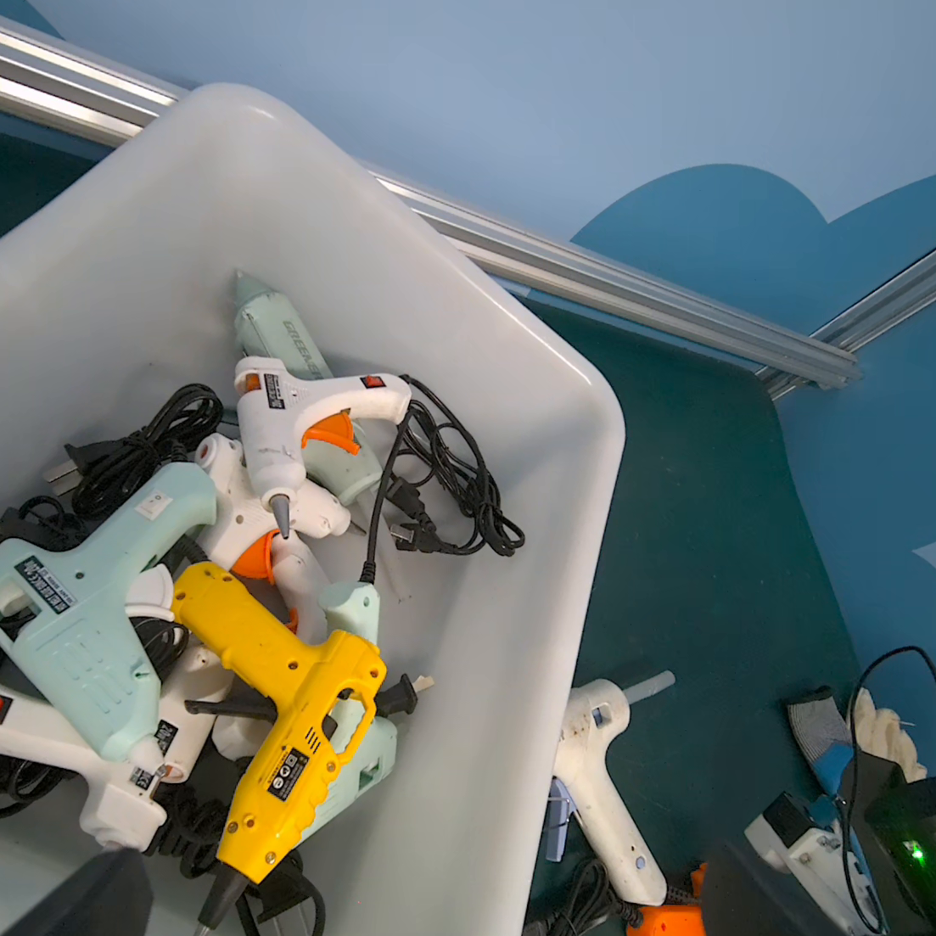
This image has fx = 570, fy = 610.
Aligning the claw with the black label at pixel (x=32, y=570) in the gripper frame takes 16.6 cm left and 3.2 cm down.
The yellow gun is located 18.2 cm from the end effector's fingertips.
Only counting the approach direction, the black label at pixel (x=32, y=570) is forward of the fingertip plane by 14.2 cm.
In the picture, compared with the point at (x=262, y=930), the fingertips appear higher.
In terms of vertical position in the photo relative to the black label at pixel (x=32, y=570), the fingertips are further down.
